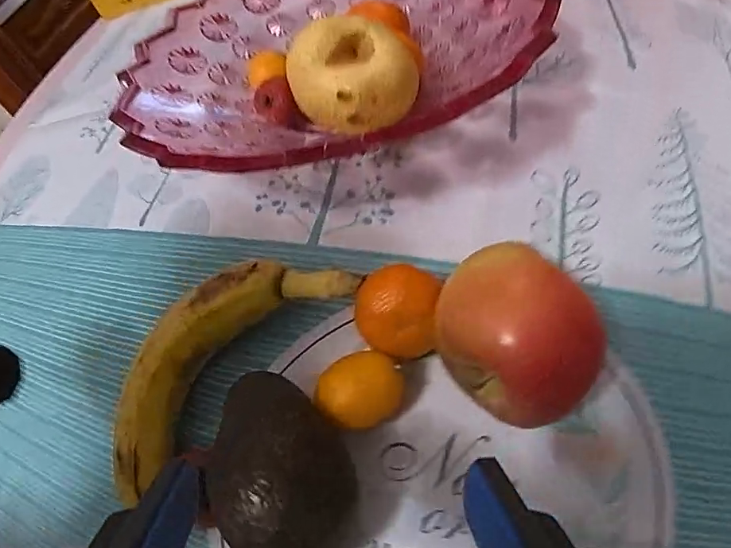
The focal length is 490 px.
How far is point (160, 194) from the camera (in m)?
0.308
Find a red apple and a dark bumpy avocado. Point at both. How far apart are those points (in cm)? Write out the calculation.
Red apple: pixel (520, 336), depth ≈ 14.7 cm
Dark bumpy avocado: pixel (281, 483), depth ≈ 15.6 cm
Difference across the image ≈ 9.1 cm
Depth difference = 15.6 - 14.7 = 0.9 cm
Distance = √(difference across the image² + depth difference²) = √(9.1² + 0.9²) = 9.1 cm
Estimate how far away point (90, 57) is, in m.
0.467
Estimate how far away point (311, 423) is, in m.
0.173
